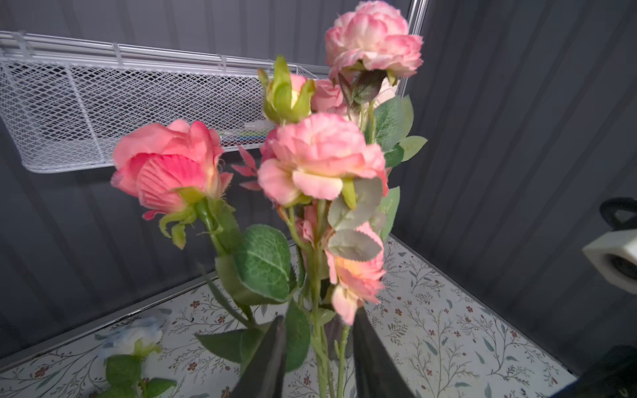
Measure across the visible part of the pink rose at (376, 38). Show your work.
Physical size ≈ 6.6 cm
Opposite edges: (326, 40), (421, 37)
Size in the image = √((421 - 326)² + (40 - 37)²) = 95 px
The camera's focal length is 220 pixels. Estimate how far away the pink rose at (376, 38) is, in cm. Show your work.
Distance from the camera = focal length · physical size / size in the image = 220 · 6.6 / 95 = 15.3 cm
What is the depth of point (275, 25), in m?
0.43
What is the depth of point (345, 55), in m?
0.16
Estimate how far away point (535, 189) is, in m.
0.51
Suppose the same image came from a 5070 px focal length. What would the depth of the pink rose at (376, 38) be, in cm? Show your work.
Distance from the camera = focal length · physical size / size in the image = 5070 · 6.6 / 95 = 352.2 cm
